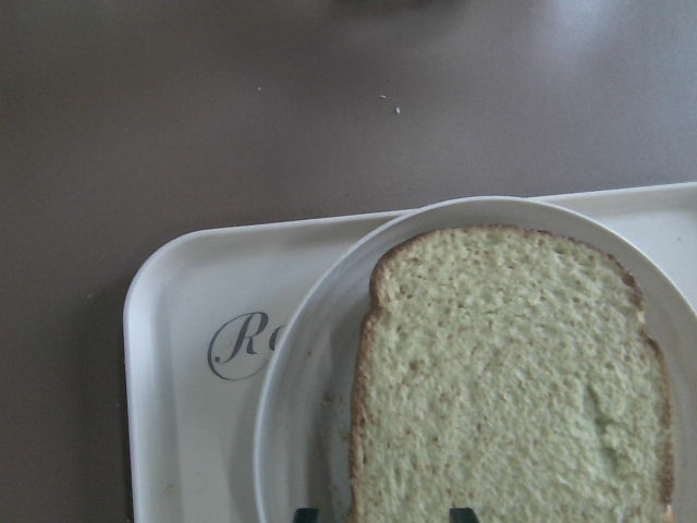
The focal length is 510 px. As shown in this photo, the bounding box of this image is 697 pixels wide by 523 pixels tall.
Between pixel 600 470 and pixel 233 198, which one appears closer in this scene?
pixel 600 470

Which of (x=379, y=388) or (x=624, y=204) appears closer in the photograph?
(x=379, y=388)

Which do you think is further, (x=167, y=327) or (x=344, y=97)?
(x=344, y=97)

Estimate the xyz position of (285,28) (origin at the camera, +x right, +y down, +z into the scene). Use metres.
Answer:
(-0.031, -0.118, 0.253)

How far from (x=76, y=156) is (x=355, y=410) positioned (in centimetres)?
16.4

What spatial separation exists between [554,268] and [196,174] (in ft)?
0.52

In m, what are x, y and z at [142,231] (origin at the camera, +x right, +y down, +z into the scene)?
(-0.090, -0.014, 0.221)

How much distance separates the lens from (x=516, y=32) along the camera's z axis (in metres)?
0.27

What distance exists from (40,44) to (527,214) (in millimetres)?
240

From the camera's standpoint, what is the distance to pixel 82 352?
20.7cm

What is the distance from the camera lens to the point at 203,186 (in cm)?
22.9

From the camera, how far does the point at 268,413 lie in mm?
211

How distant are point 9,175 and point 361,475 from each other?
0.19 m

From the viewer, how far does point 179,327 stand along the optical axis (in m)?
0.21

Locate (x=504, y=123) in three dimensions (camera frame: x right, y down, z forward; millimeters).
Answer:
(80, -72, 260)

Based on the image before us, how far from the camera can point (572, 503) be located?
16.8 centimetres

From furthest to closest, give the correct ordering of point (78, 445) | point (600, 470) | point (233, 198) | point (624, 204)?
point (624, 204) → point (233, 198) → point (78, 445) → point (600, 470)

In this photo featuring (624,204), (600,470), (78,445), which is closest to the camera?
(600,470)

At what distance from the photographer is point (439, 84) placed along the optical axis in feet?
0.85

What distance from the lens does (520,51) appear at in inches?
10.67

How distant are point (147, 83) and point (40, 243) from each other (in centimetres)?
8.7

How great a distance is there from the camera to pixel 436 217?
23.1 cm

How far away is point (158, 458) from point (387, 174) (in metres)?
0.16
